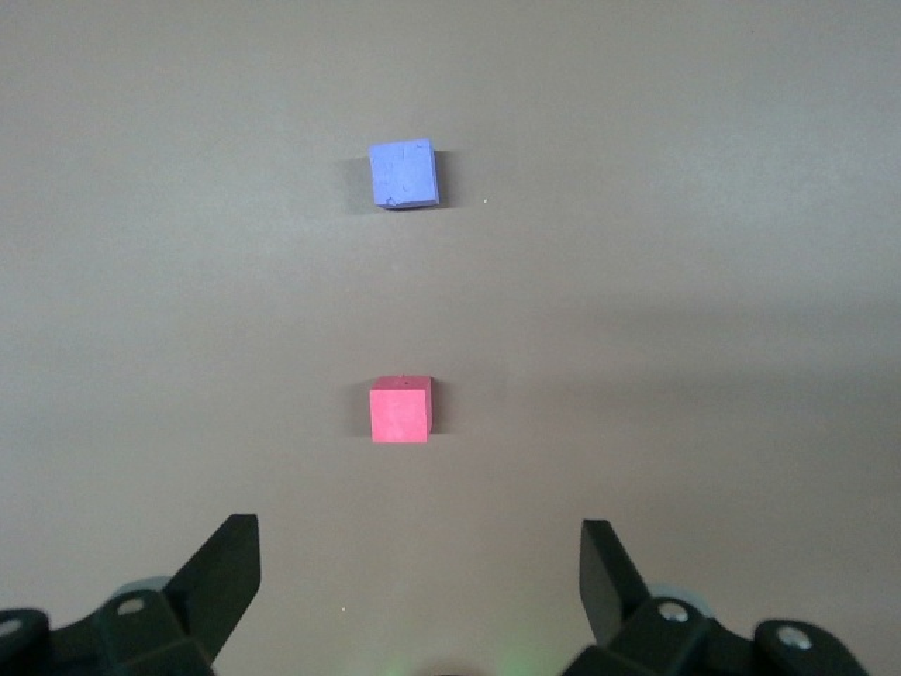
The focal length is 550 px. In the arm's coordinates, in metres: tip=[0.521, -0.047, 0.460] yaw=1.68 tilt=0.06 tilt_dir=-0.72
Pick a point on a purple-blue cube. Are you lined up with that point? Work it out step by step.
Purple-blue cube: pixel (404, 176)
Where the gripper would land: (464, 345)
Gap right in the picture ≈ -0.053 m
Gap up in the picture ≈ 0.179 m
Picture right, in the arm's axes = (cos(yaw), sin(yaw)) = (cos(1.68), sin(1.68)) = (-0.109, 0.994)
Picture up, in the arm's axes = (-sin(yaw), cos(yaw)) = (-0.994, -0.109)
Move = gap right × picture right + gap up × picture up = -0.053 × (-0.109, 0.994) + 0.179 × (-0.994, -0.109) = (-0.172, -0.072) m
New position = tip + move = (0.521, -0.047) + (-0.172, -0.072) = (0.349, -0.119) m
Distance to move = √((-0.172)² + (-0.072)²) = 0.186 m
Lined up (within 0.02 m)? 0.186 ≥ 0.02, so no
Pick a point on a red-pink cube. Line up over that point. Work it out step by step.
Red-pink cube: pixel (399, 397)
Where the gripper would land: (464, 345)
Gap right in the picture ≈ -0.069 m
Gap up in the picture ≈ -0.048 m
Picture right, in the arm's axes = (cos(yaw), sin(yaw)) = (cos(1.68), sin(1.68)) = (-0.109, 0.994)
Picture up, in the arm's axes = (-sin(yaw), cos(yaw)) = (-0.994, -0.109)
Move = gap right × picture right + gap up × picture up = -0.069 × (-0.109, 0.994) + (-0.048) × (-0.994, -0.109) = (0.055, -0.063) m
New position = tip + move = (0.521, -0.047) + (0.055, -0.063) = (0.576, -0.110) m
Distance to move = √(0.055² + (-0.063)²) = 0.084 m
Lined up before moving (within 0.02 m)? 0.084 ≥ 0.02, so no
